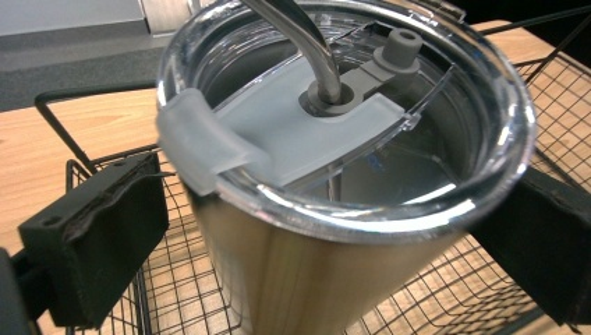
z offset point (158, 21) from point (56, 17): 0.21 m
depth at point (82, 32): 1.40 m
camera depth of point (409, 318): 0.19 m
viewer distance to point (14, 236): 0.21 m
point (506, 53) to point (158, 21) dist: 1.59 m
